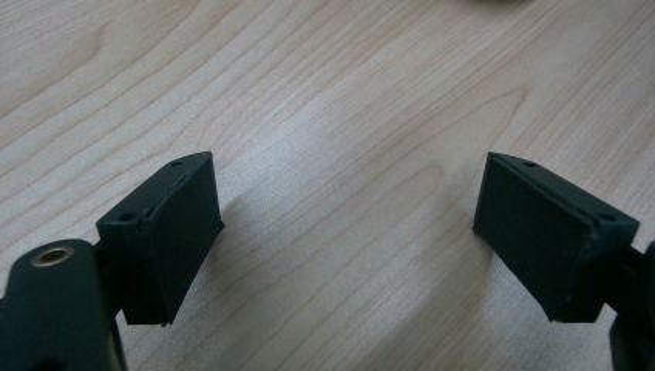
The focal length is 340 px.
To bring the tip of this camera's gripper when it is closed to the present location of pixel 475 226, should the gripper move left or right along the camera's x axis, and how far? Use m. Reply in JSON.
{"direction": "right", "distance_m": 0.042}

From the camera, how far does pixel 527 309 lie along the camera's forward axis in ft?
0.313

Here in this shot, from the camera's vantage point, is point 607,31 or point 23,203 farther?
point 607,31

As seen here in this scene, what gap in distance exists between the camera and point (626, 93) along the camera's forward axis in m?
0.128

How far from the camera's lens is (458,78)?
130mm

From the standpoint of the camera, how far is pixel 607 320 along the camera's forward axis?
91mm

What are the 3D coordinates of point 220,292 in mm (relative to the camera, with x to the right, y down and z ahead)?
(-31, 31, 97)

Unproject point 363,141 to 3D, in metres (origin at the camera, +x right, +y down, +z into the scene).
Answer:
(0.013, -0.016, 0.118)

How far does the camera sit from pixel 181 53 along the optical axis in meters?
0.133

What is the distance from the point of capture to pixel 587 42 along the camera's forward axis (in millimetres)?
139

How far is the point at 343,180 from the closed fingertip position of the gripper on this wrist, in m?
0.005

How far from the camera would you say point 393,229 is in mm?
105

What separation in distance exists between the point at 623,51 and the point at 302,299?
16.1 cm

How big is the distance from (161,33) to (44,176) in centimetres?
7.1

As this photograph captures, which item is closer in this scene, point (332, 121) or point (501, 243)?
point (501, 243)

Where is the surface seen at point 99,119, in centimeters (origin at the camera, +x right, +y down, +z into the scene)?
(-8.2, -2.4, 12.0)

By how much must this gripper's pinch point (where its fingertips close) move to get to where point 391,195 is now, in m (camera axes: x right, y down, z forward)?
(0.016, 0.008, 0.002)

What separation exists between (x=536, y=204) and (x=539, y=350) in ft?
0.150

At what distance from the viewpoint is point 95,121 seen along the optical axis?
0.394ft

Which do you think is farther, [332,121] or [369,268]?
[332,121]

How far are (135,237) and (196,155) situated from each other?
0.112 ft

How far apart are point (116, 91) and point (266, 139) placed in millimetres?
62

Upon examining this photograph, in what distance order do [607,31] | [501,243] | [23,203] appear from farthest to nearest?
1. [607,31]
2. [23,203]
3. [501,243]

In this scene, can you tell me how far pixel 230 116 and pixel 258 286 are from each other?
0.201 feet

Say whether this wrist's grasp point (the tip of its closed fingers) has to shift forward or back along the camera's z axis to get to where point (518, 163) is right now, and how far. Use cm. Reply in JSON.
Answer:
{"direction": "back", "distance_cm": 2.3}

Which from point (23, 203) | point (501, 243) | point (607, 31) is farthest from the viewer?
point (607, 31)

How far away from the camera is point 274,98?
125mm
